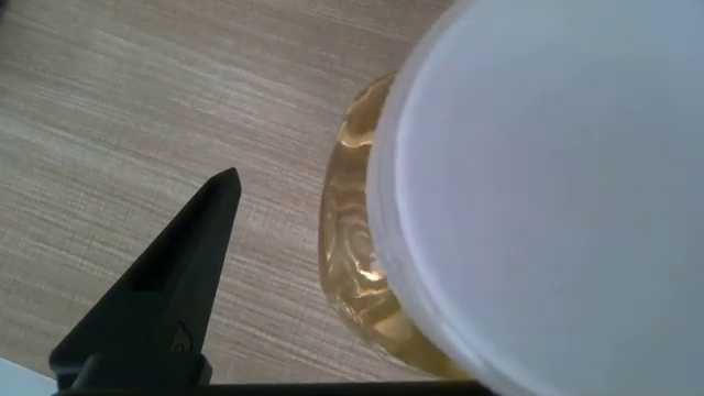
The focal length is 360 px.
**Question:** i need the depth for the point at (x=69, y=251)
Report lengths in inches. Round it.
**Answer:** 8

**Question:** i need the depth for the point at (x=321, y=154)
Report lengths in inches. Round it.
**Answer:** 8

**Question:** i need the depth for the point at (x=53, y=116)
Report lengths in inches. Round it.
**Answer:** 9

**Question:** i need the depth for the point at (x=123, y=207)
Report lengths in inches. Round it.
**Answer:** 9

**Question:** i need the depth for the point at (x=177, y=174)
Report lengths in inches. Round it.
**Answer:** 9

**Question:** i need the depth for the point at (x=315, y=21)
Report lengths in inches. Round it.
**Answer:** 9

